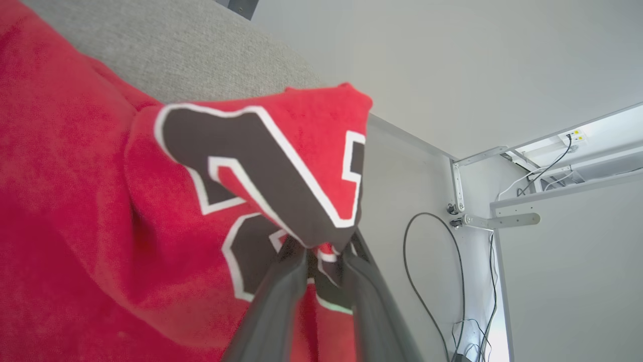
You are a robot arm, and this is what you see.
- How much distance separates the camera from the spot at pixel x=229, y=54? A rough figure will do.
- 23 cm
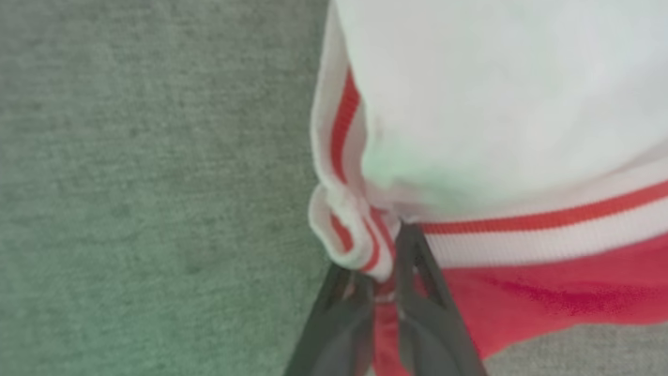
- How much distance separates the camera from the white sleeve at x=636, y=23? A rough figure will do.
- 7 cm
